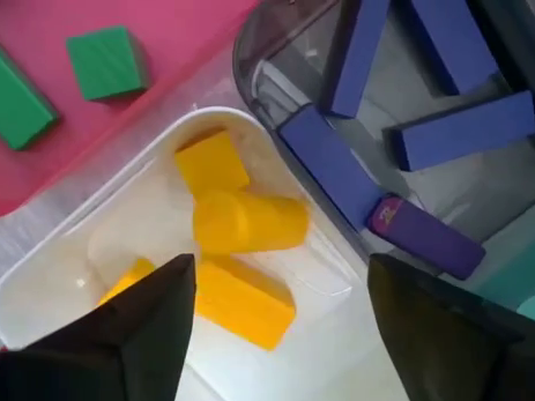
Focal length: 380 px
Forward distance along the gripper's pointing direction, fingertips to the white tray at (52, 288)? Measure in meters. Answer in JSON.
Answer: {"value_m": 0.069}
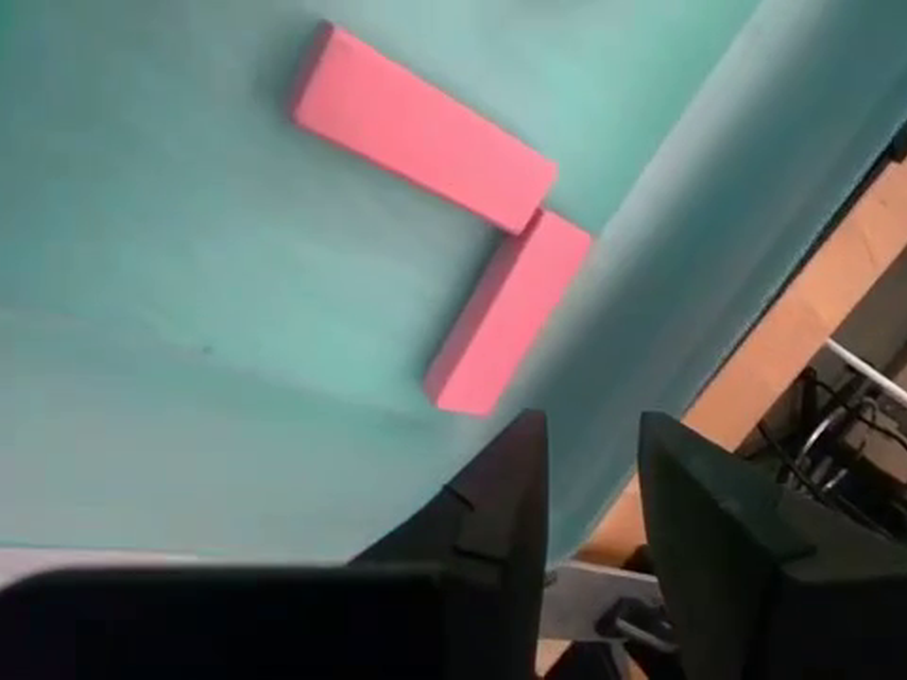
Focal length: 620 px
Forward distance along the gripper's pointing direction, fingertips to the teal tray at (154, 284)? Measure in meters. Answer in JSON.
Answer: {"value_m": 0.057}
